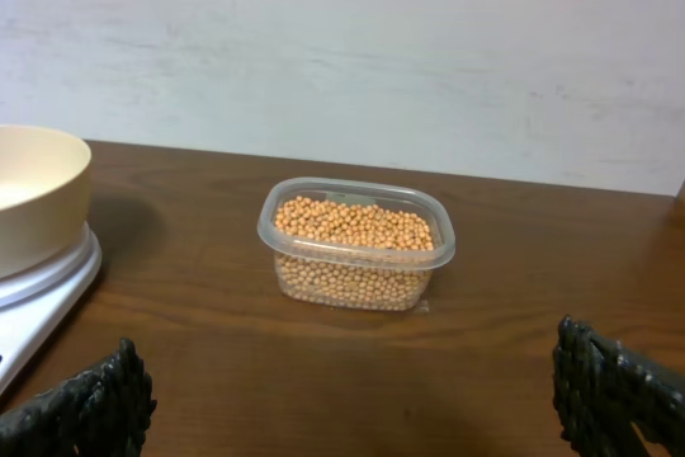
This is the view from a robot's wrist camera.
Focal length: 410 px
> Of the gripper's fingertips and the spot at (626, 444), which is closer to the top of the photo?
The gripper's fingertips
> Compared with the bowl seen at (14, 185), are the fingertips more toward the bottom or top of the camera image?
Bottom
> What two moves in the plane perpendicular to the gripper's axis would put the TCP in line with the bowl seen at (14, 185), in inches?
Left by 11.3 inches, down by 1.8 inches
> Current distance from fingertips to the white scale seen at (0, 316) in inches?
11.5 inches
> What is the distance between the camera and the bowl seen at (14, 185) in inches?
14.1 inches
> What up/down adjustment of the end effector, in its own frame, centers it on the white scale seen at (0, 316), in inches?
Down by 3.9 inches
